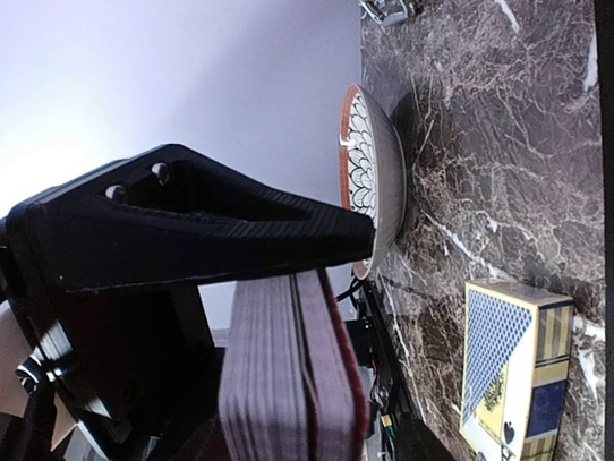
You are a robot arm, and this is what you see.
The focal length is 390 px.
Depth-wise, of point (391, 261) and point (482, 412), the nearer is point (482, 412).
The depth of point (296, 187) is 59.7 cm.
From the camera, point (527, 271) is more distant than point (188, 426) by 4.3 cm.
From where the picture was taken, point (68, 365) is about 9.1 cm away.
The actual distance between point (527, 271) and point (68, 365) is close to 18.5 cm.
